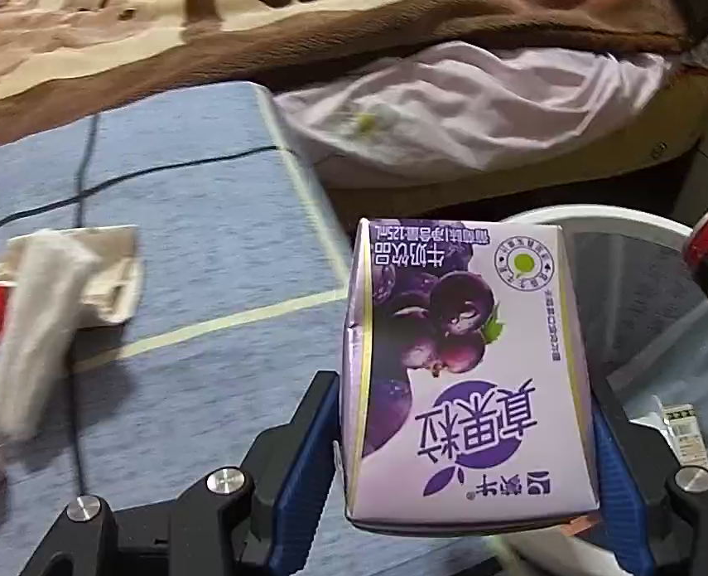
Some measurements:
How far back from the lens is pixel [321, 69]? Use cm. 56.7 cm, roughly.
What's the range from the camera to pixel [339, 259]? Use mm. 285 mm, roughly.
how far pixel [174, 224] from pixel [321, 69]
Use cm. They're about 34.6 cm apart.
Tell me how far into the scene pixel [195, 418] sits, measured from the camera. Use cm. That's 21.8 cm.
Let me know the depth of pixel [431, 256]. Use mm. It's 112 mm away.
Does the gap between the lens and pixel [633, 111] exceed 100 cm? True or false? false
